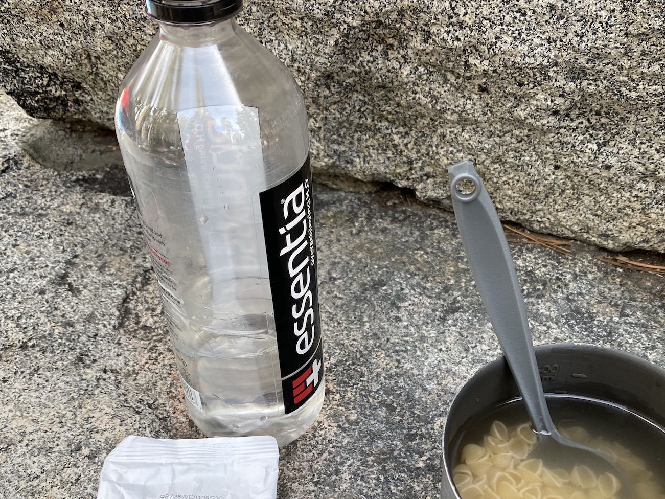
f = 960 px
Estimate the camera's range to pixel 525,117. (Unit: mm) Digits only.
465
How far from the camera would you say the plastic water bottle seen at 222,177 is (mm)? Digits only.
375
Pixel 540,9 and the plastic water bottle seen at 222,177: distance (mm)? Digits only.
162
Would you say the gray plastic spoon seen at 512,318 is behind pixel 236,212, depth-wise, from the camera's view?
Nope.
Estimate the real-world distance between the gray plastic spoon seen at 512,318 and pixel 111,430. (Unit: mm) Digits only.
203
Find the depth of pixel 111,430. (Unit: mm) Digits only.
436
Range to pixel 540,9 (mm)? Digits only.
419
